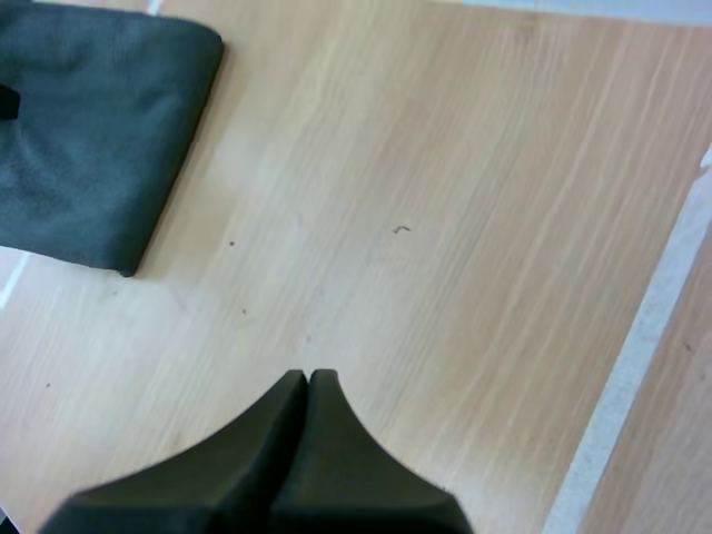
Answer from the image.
When the folded towel located at [89, 134] and pixel [325, 376] are compared by distance to the camera, the closer is pixel [325, 376].
The distance between the lens and pixel [273, 448] is 0.075 m.
Along the camera's viewing axis, pixel [38, 216] is 0.345 m out.
